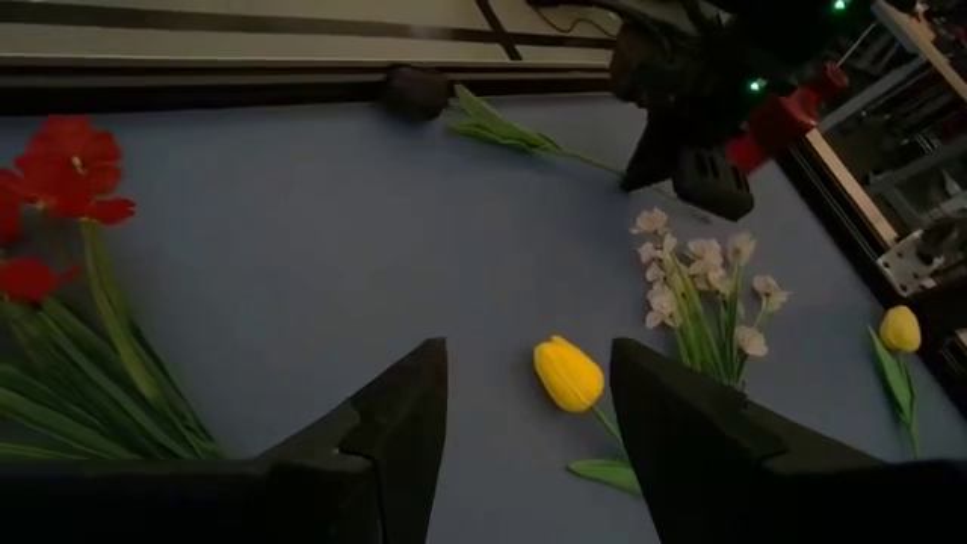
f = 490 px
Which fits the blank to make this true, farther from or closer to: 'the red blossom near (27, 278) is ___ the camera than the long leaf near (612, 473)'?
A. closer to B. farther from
A. closer to
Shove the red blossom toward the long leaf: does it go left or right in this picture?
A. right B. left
A. right
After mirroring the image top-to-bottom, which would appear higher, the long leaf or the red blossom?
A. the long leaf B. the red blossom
A. the long leaf
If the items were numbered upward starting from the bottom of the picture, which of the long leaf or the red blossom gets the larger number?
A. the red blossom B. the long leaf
A. the red blossom
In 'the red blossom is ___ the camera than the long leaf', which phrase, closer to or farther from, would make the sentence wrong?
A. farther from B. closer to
A. farther from
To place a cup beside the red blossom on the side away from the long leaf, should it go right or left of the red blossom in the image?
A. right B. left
B. left
